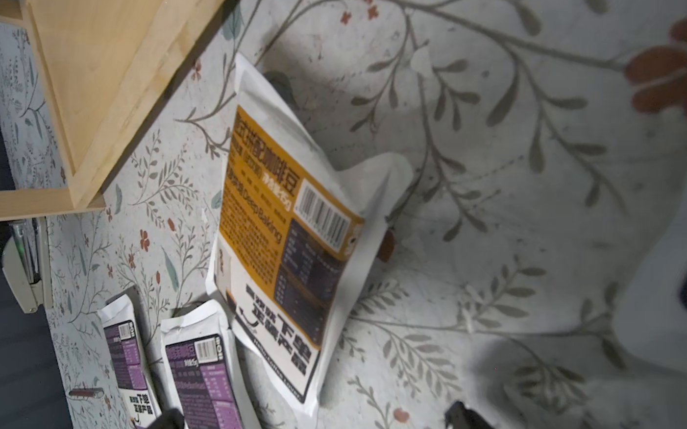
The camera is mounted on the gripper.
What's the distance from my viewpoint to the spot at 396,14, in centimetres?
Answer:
10.9 centimetres
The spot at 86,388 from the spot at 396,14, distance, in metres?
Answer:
0.556 metres
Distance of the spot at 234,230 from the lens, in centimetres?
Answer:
14.5 centimetres
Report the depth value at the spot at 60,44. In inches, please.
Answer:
9.6 inches
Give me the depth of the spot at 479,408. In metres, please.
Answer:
0.104 metres
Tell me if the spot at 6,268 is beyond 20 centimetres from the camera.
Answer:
Yep
